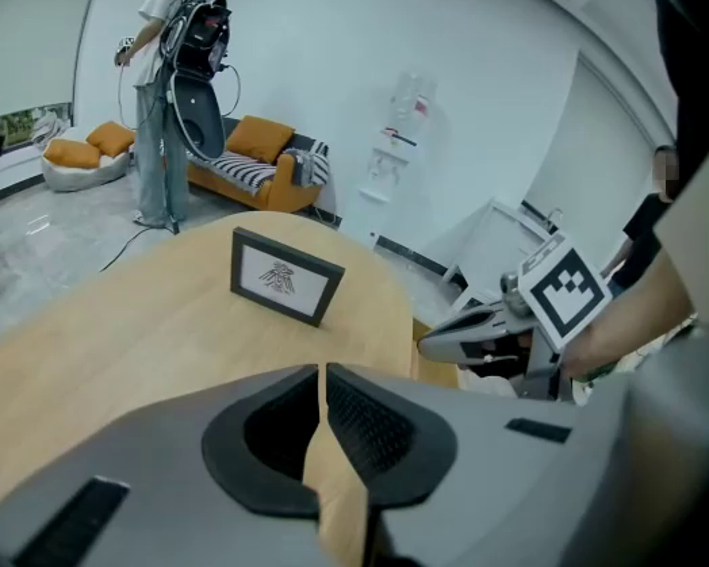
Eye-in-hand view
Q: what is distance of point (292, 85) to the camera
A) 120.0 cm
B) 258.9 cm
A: A
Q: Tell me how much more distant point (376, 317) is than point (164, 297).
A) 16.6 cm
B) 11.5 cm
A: A
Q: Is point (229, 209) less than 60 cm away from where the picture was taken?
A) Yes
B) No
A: B
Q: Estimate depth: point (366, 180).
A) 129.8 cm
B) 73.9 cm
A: A
